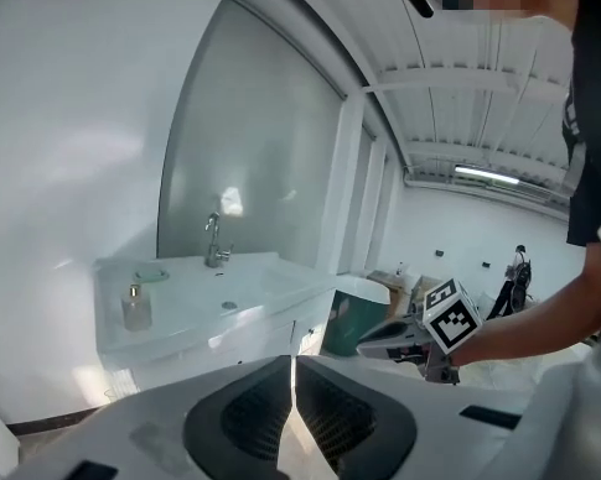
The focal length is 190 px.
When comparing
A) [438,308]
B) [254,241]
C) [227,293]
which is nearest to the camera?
[438,308]

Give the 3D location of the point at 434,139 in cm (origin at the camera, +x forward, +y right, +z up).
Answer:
(272.9, 228.7, 179.2)

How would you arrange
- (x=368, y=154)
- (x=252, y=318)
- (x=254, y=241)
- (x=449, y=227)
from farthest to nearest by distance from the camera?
(x=449, y=227)
(x=368, y=154)
(x=254, y=241)
(x=252, y=318)

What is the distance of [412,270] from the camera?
427.7cm

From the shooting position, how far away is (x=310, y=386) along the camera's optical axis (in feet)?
0.265

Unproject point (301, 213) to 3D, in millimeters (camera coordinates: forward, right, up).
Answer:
(1643, 12, 234)

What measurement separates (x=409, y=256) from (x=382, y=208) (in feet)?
5.782

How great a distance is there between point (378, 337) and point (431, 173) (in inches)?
206.75

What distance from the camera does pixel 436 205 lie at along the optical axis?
13.188ft

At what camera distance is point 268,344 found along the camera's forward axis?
2.005 feet

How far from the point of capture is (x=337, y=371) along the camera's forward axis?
77mm

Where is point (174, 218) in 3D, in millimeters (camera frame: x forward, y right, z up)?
(813, -617, 122)

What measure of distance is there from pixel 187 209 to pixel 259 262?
490 millimetres

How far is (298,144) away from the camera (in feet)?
4.747

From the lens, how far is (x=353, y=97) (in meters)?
1.818

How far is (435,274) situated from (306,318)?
461.2cm

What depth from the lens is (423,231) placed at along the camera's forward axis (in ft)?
13.691

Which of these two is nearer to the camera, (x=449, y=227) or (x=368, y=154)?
(x=368, y=154)

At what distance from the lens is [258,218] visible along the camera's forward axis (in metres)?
1.256

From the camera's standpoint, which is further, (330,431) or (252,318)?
(252,318)

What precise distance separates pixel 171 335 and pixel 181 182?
782 millimetres

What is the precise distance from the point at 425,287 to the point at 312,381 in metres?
2.737

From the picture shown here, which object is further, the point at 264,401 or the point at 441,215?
the point at 441,215
